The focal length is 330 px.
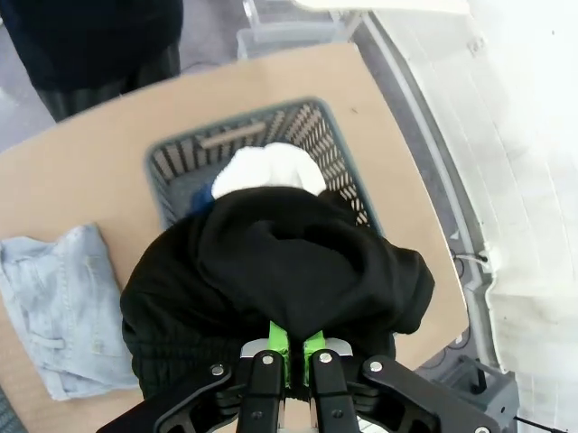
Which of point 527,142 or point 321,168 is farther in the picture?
point 527,142

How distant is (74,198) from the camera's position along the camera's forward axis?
39.7cm

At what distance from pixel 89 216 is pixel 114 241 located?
5.1cm

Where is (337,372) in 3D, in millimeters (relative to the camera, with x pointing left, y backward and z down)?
(-16, -95, 48)

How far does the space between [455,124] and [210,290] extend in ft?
5.725

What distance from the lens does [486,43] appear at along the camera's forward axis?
1139 mm

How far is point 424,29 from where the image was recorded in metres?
1.433

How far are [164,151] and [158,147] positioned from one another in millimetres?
17

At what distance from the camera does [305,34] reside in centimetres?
145.5

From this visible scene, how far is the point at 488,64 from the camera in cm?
118.6

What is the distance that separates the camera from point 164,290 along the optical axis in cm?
14.7

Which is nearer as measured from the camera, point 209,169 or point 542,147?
point 209,169

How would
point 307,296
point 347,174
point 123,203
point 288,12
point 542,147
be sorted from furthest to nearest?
point 288,12 → point 542,147 → point 123,203 → point 347,174 → point 307,296

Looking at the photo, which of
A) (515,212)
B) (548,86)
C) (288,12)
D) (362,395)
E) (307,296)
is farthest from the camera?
(288,12)

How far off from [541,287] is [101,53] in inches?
74.46

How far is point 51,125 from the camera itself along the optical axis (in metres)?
1.163

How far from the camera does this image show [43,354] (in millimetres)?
322

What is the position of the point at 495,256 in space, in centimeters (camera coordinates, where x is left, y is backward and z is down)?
(-113.2, -152.7, 20.5)

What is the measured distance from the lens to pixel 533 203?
47.72 inches

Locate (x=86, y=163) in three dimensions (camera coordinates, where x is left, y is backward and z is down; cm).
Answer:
(29.3, -40.7, -8.1)

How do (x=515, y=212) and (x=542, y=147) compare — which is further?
(x=515, y=212)

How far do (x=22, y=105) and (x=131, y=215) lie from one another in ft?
4.558

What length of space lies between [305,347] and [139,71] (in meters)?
0.638
